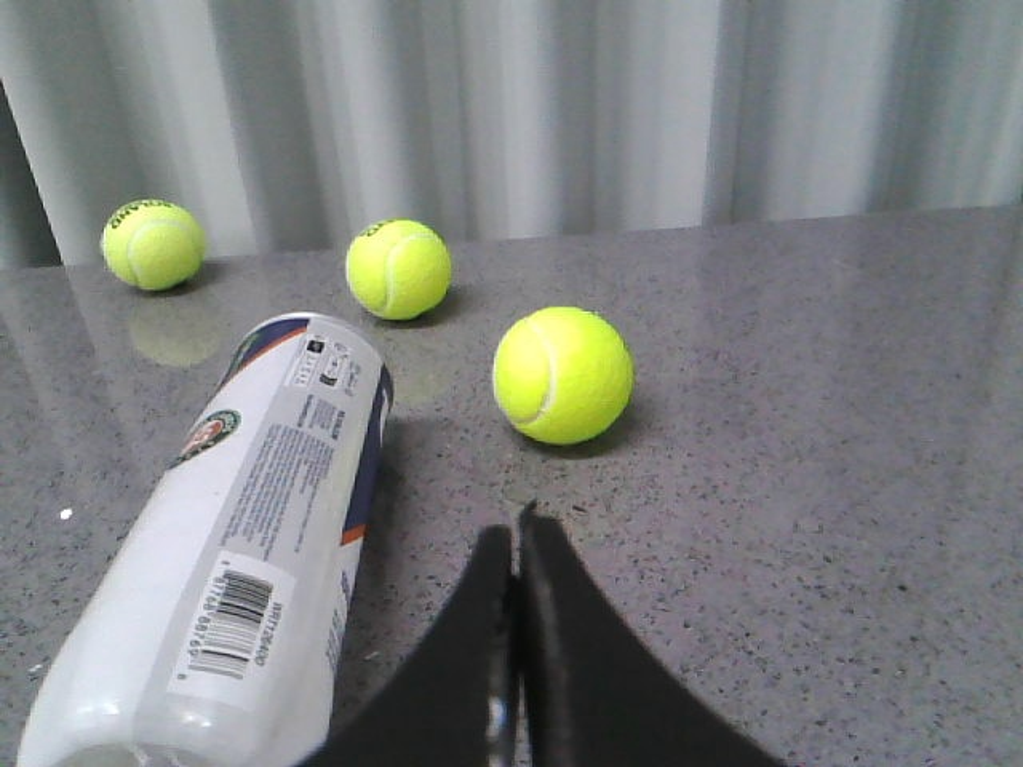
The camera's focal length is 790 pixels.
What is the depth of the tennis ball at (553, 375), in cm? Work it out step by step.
True span ≈ 6.6 cm
Edge pixels: (493, 375), (632, 375)
Span in pixels = 632 − 493 = 139 px
Distance from the camera = focal length × true span ÷ span in pixels = 790 × 6.6 ÷ 139 = 37.5 cm
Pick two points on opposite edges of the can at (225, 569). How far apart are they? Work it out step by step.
True span ≈ 7.3 cm
Edge pixels: (137, 518), (340, 636)
Span in pixels = √((340 − 137)² + (636 − 518)²) = 235 px
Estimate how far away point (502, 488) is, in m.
0.359
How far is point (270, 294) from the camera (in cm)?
57.6
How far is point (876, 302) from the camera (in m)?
0.515
